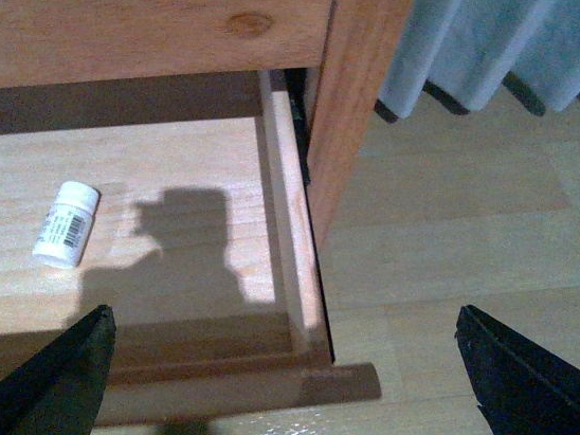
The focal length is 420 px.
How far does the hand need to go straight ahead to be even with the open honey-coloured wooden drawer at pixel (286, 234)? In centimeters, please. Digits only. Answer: 13.8
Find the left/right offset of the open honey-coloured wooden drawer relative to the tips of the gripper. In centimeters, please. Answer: right: 1.4
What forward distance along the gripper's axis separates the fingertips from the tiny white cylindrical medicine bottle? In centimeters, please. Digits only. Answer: 17.0
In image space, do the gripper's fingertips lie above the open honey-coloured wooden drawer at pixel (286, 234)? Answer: no
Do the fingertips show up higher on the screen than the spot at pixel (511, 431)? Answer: yes
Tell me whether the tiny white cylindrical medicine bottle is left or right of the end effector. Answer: left
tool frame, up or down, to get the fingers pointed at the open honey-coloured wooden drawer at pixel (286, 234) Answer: down
